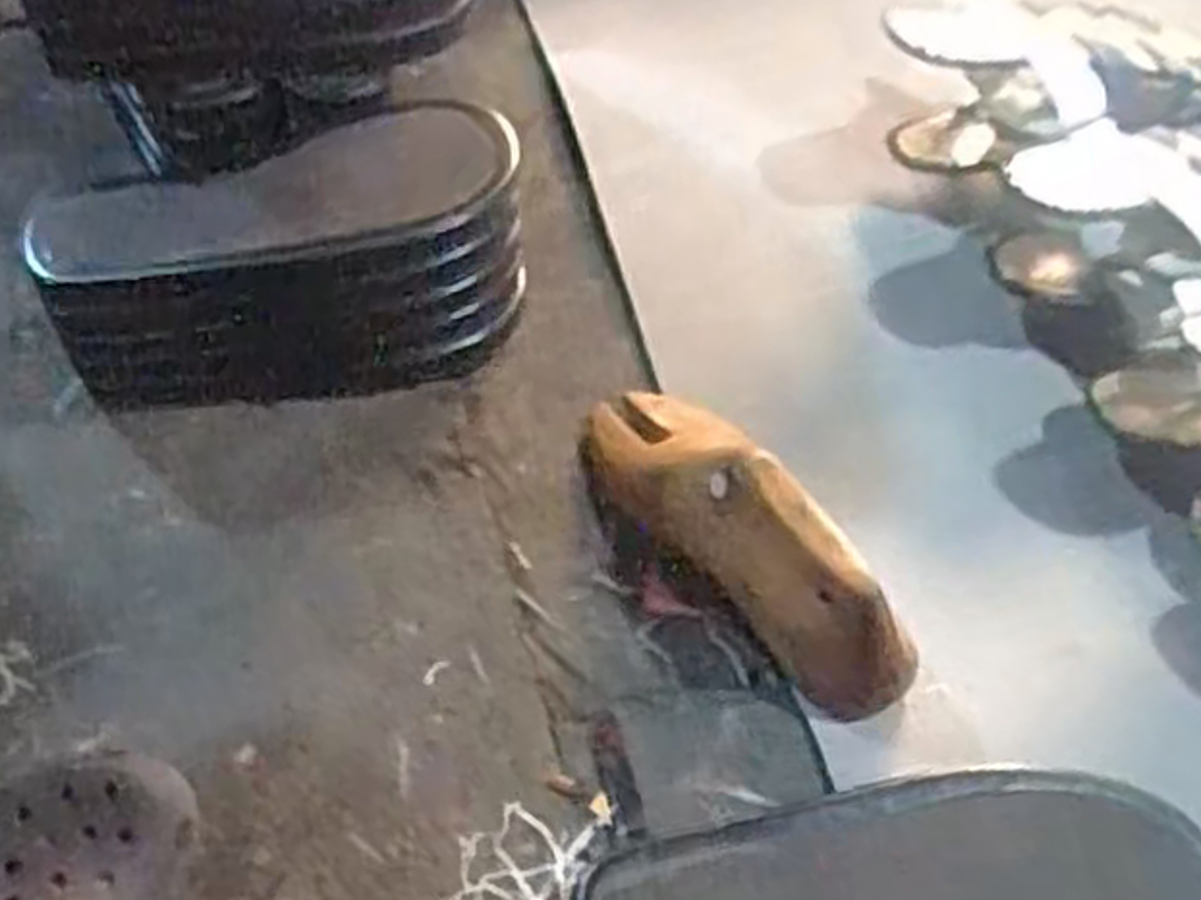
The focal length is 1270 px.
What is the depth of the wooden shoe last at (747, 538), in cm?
62.3
